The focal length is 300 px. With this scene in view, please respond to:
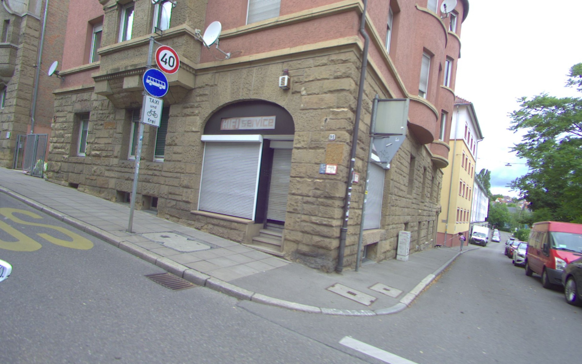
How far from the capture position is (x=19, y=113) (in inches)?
631

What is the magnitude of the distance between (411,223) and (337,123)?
9309 mm

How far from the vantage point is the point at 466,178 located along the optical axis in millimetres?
35316

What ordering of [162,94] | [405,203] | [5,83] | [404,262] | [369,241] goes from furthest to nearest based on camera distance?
[5,83] > [405,203] > [404,262] > [369,241] > [162,94]

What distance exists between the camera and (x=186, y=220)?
855 cm

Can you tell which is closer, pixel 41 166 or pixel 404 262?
pixel 404 262

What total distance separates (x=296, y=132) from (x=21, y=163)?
17.4 m

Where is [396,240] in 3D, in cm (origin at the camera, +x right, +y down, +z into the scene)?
(392, 182, 1126)

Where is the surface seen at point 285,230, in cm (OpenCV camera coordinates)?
(-15, 95, 725)

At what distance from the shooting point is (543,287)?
983cm

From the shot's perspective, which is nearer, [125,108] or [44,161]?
[125,108]

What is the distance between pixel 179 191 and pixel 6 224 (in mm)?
3696

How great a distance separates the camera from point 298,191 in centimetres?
670

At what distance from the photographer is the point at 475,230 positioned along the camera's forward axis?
2008 inches

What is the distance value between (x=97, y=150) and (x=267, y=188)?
25.2ft

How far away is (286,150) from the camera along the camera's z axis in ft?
25.6

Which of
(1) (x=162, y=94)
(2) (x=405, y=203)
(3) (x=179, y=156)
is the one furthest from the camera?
(2) (x=405, y=203)

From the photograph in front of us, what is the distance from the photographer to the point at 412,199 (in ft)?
44.7

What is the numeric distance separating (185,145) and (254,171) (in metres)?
2.57

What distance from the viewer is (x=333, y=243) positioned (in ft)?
20.3

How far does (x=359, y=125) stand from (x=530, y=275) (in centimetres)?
1193

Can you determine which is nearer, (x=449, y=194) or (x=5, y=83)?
(x=5, y=83)

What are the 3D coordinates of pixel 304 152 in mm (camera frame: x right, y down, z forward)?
(278, -804, 6673)
